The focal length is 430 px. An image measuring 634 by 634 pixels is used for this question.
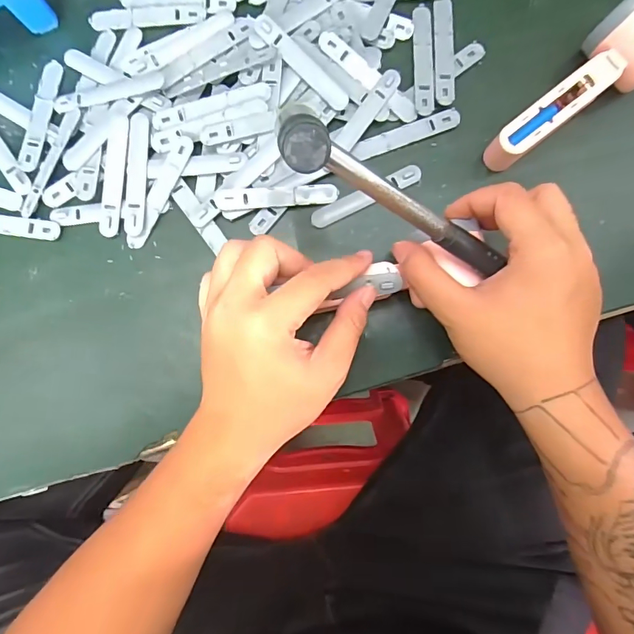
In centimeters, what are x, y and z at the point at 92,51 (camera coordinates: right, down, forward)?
(-18.5, -21.8, 35.2)

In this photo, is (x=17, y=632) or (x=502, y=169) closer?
(x=17, y=632)

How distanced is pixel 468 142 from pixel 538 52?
0.092 metres

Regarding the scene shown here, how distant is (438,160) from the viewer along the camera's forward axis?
34.8 cm

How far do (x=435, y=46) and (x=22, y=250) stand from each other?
1.217ft

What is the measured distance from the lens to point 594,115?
346 mm

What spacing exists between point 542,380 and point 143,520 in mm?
246

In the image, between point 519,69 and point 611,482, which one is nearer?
point 611,482

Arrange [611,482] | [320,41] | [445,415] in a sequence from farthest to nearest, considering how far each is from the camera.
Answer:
[445,415] > [320,41] > [611,482]

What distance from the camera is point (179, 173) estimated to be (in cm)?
33.8

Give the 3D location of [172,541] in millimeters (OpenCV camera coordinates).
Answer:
(-85, 133, 253)

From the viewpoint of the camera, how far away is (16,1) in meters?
0.322

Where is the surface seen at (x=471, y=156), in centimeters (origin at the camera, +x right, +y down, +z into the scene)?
(12.5, -13.0, 34.7)

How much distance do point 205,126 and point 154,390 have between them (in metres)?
0.211

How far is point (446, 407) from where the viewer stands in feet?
1.510

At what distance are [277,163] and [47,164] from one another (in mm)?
184

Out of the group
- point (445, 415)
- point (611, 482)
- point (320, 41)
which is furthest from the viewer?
point (445, 415)

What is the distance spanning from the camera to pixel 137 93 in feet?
1.127

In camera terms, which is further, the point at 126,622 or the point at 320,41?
the point at 320,41

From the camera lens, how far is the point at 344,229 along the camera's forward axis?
0.344 meters

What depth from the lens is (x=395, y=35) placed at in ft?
1.143

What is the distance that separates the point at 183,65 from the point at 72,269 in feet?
0.610

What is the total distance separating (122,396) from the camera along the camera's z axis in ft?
1.118
